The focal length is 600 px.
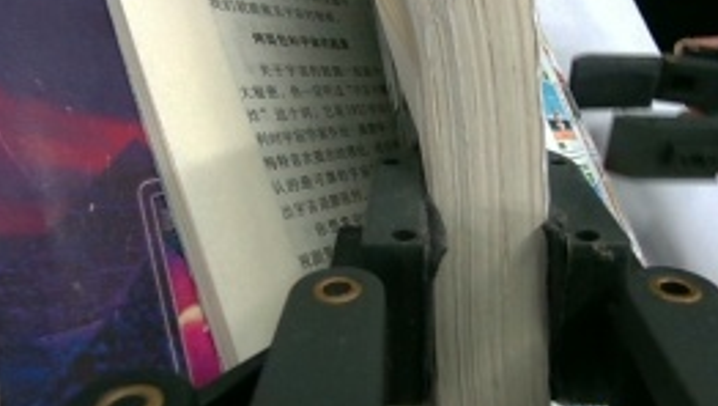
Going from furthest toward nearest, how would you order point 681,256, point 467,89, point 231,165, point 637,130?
point 681,256, point 637,130, point 231,165, point 467,89

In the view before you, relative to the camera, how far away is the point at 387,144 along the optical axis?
5.46 inches

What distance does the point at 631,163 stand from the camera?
19.6 cm

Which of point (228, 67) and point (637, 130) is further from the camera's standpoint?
point (637, 130)

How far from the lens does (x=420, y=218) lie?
8.4 cm

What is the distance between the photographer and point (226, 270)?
4.25 inches

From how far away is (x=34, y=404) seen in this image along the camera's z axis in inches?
3.31

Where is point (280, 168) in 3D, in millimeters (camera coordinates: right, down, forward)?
(-15, -7, 123)

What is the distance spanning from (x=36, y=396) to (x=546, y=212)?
7.3cm

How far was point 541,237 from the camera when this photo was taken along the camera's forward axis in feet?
0.272

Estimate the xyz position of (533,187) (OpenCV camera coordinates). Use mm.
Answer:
(25, -2, 84)

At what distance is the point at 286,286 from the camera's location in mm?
115

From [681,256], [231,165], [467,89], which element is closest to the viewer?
[467,89]

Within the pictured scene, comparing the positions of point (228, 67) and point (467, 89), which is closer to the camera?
point (467, 89)

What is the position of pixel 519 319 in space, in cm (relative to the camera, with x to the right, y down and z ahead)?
(2.3, 1.7, 8.4)

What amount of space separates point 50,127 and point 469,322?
7.0cm

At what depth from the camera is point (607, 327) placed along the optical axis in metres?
0.077

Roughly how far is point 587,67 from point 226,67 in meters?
0.175

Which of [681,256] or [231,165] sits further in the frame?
[681,256]

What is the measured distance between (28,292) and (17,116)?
0.026 m

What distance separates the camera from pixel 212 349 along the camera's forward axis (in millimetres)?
101

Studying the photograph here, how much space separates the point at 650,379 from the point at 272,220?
0.075 meters
